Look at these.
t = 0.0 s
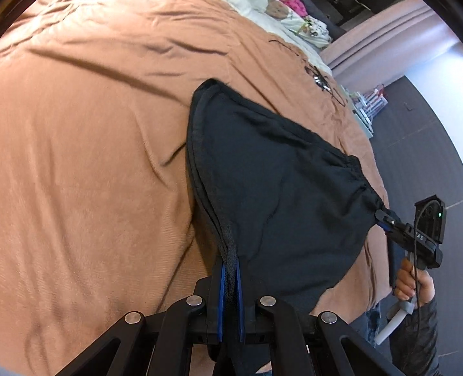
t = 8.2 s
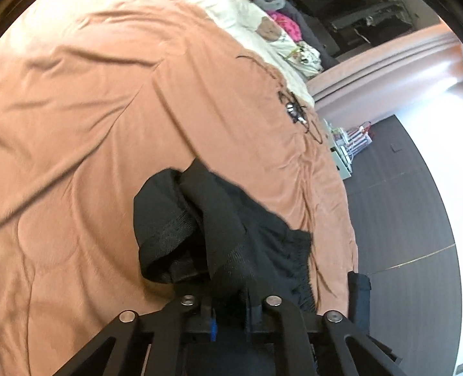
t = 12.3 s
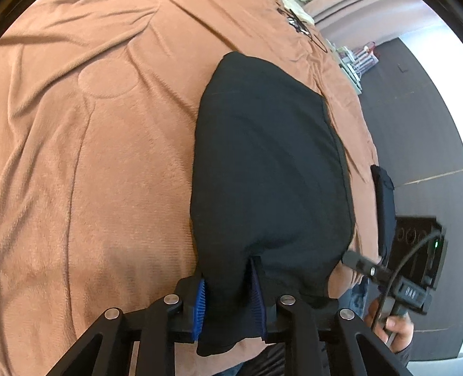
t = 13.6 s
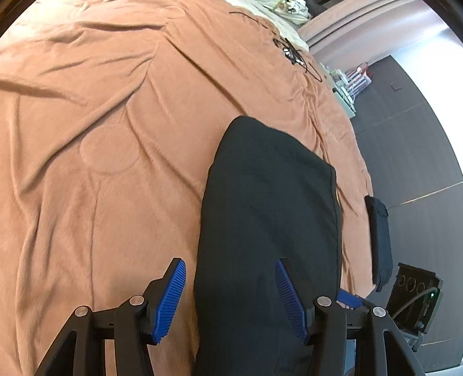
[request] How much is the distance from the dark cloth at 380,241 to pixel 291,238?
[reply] 0.516m.
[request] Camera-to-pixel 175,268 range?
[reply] 0.093m.
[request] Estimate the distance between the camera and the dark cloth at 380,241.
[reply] 0.482m.
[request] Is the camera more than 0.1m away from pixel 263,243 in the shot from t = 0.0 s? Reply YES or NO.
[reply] YES.
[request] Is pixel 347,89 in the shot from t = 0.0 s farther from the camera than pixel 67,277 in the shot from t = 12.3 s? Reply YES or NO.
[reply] YES.
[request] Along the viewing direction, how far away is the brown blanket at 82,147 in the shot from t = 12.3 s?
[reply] 0.100m.
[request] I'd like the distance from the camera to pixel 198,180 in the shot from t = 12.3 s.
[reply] 0.121m.
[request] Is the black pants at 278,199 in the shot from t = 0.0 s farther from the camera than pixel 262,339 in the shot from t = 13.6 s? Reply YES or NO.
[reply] YES.
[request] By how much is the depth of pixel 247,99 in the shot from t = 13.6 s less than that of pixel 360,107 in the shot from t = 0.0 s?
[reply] 1.002m.
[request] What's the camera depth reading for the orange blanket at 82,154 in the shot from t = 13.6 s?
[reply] 0.126m.
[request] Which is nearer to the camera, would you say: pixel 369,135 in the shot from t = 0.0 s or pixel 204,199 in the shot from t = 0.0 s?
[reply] Pixel 204,199 in the shot from t = 0.0 s.
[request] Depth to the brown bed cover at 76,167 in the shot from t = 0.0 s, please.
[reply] 0.133m.
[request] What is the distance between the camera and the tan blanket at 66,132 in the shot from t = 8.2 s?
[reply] 0.135m.
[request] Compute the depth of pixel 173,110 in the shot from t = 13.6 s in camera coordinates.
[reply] 0.197m.
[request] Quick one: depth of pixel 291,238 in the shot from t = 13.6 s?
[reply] 0.183m.
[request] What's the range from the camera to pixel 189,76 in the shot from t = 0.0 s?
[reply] 0.255m.
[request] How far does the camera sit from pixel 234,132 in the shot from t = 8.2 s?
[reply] 0.323m.
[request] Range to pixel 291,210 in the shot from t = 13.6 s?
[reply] 0.197m.
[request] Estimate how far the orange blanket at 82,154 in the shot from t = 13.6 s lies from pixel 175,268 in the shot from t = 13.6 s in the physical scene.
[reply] 0.119m.
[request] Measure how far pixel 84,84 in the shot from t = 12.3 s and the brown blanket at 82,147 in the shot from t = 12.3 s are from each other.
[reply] 0.059m.
